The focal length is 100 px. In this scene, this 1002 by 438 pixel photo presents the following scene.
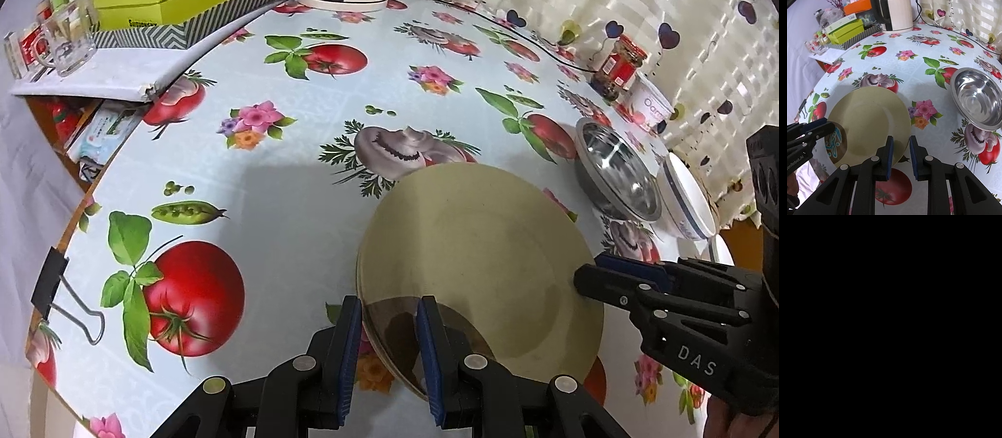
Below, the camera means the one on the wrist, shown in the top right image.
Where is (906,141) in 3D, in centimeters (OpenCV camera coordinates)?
(1.5, 4.0, 11.6)

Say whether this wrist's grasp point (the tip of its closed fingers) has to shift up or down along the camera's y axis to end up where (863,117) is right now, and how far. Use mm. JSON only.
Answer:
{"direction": "up", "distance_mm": 28}

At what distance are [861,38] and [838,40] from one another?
0.361ft

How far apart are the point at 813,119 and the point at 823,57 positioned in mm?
406

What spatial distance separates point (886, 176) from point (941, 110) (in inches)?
5.64

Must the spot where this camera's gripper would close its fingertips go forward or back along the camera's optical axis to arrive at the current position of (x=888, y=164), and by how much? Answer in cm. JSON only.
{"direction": "back", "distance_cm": 5.5}

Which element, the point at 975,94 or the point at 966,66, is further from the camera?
the point at 966,66

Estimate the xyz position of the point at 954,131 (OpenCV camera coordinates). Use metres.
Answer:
(0.099, 0.039, 0.142)

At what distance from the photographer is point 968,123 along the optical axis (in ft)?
0.470

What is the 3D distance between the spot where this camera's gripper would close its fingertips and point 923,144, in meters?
0.042

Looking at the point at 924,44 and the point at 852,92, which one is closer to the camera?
the point at 852,92

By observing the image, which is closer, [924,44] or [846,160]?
[846,160]

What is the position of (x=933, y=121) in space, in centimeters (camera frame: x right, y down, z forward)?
(6.4, 2.2, 15.8)

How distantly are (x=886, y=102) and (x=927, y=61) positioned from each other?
16.4cm

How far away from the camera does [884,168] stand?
0.067 m

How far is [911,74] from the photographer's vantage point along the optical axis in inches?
8.41

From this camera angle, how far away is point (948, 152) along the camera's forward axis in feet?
0.425

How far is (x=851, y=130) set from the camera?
0.487 feet

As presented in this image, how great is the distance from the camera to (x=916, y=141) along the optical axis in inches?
3.98

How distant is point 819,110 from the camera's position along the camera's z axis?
222 mm

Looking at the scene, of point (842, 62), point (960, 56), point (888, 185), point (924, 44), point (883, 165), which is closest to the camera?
point (883, 165)

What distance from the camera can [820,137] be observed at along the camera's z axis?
0.389ft

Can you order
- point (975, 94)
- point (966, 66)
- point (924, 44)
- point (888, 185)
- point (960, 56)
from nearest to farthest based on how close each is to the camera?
point (888, 185)
point (975, 94)
point (966, 66)
point (960, 56)
point (924, 44)

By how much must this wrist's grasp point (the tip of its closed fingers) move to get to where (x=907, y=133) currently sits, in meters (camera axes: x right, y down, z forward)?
(0.007, -0.011, -0.007)

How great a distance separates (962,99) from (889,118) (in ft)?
0.477

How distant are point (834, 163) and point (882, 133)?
0.298ft

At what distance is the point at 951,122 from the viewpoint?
0.151 meters
